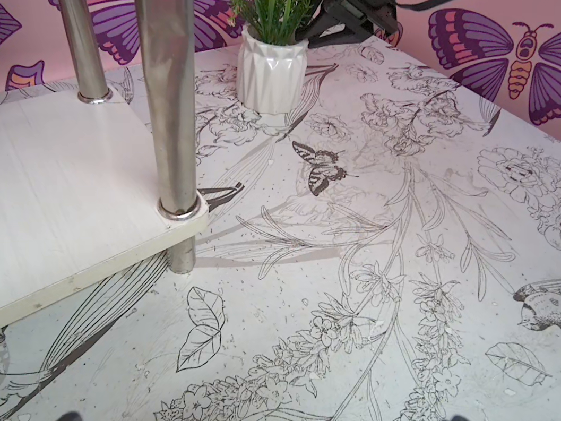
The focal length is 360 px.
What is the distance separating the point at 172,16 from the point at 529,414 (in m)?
0.34

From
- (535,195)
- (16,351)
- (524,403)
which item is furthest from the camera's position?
(535,195)

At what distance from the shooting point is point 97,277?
0.22 metres

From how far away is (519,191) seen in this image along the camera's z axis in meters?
0.45

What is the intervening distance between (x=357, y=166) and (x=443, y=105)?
23.5 centimetres

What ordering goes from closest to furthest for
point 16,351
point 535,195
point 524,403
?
point 16,351
point 524,403
point 535,195

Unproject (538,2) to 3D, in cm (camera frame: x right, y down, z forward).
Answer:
(35.9, -26.9, 53.0)

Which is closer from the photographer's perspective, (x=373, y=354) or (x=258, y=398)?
(x=258, y=398)

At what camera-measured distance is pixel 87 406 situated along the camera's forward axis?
0.22m

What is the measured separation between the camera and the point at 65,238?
226 millimetres

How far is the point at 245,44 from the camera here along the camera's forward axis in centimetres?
43.7

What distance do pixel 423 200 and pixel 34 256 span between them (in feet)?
1.21

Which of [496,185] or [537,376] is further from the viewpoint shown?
[496,185]

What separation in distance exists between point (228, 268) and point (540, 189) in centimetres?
40.0

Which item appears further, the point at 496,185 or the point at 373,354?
the point at 496,185

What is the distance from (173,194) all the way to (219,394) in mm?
131

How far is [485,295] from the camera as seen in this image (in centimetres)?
32.8

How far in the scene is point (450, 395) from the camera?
26.0 cm

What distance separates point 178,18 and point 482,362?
0.31 metres

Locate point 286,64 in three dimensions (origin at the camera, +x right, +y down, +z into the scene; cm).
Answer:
(0.6, -16.1, 43.5)

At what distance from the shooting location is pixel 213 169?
1.282 ft

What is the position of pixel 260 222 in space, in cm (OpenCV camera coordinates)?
(-2.1, 1.1, 34.7)

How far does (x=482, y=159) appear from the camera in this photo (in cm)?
48.3
